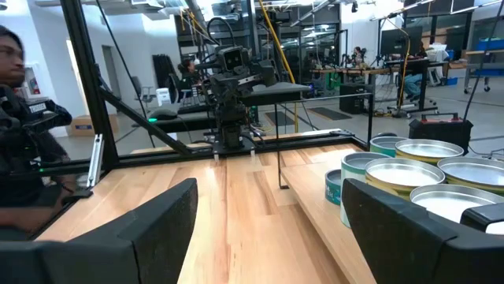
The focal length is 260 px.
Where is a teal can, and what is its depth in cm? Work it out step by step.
Location: (333, 176)
Endpoints: (333, 170), (333, 202)
Span in pixels = 202 − 170 = 32 px
True span ≈ 5.0 cm
Distance = focal length × true span ÷ span in pixels = 260 × 5.0 ÷ 32 = 40.6 cm
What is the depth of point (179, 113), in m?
1.15
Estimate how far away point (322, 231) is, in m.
0.33
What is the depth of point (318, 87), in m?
5.01
